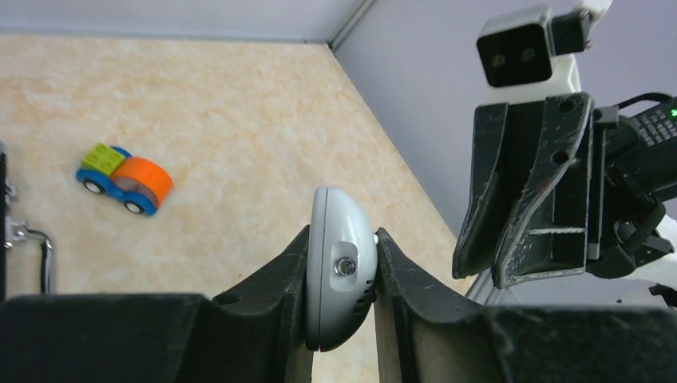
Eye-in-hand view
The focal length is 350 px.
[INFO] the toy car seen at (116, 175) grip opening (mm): 56
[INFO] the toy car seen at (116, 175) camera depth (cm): 40.0
